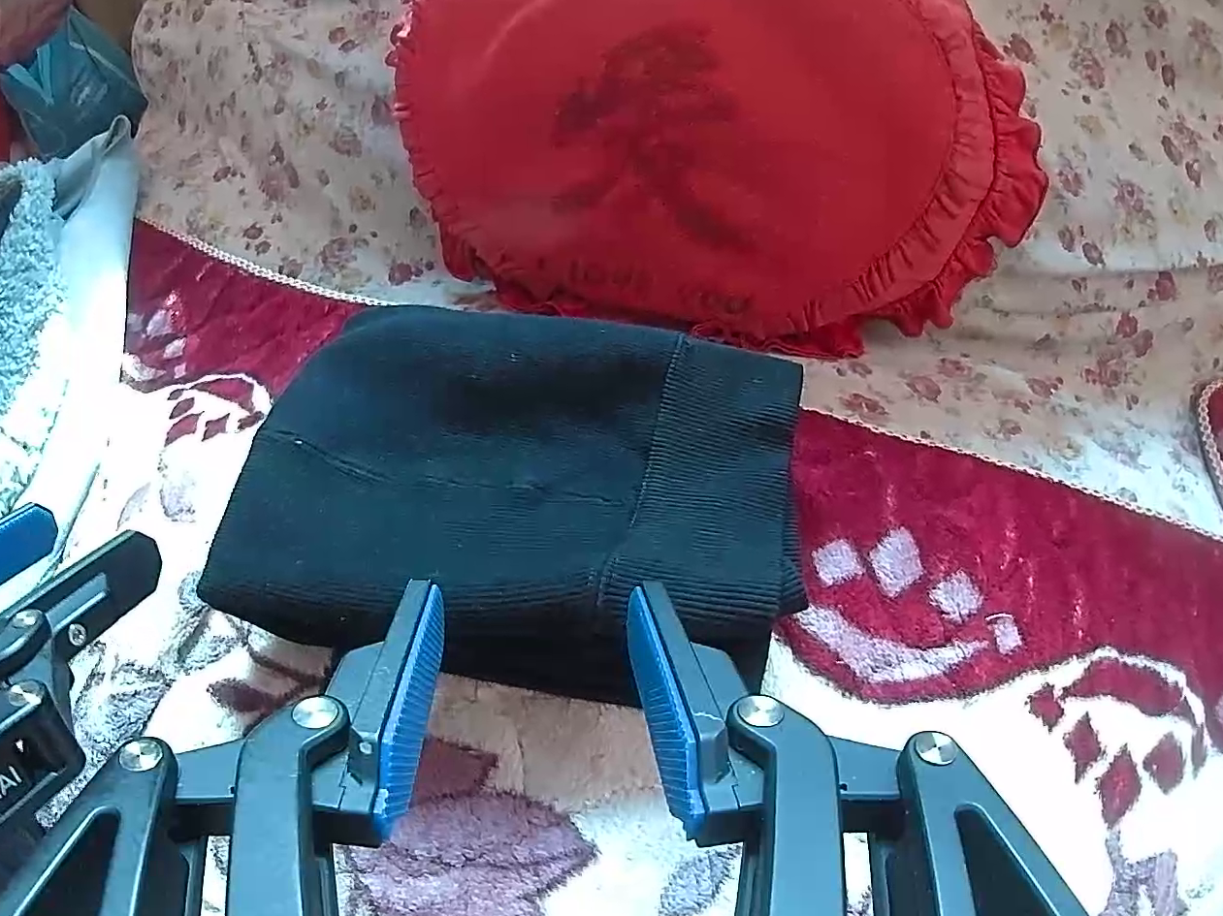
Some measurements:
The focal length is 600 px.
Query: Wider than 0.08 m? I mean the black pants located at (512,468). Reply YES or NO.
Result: YES
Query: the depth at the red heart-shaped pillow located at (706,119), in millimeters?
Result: It's roughly 272 mm from the lens.
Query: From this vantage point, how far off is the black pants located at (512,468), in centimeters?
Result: 21.6 cm from the camera.
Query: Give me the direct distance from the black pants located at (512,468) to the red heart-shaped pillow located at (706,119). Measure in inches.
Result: 8.4 in
